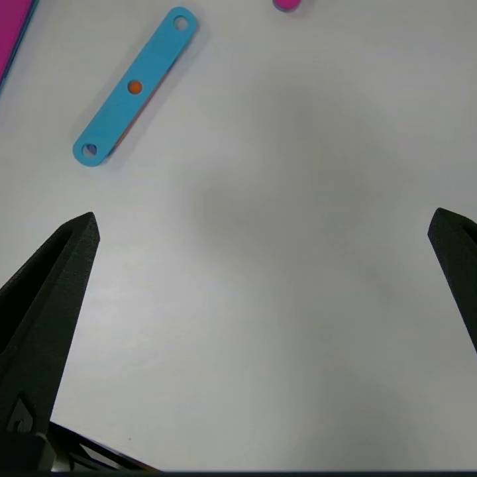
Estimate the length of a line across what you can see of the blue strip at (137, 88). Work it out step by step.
True span ≈ 2.1 cm
Edge pixels: (123, 78), (149, 97)
Apparent span = √((149 - 123)² + (97 - 78)²) = 32 px
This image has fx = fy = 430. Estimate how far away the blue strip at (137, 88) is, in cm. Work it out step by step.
Distance = focal length · true span / apparent span = 430 · 2.1 / 32 = 28.2 cm
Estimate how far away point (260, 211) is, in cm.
29.8
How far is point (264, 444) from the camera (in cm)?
30.7
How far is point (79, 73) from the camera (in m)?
0.282
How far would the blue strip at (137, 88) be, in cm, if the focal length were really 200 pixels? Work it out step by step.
Distance = focal length · true span / apparent span = 200 · 2.1 / 32 = 13.1 cm
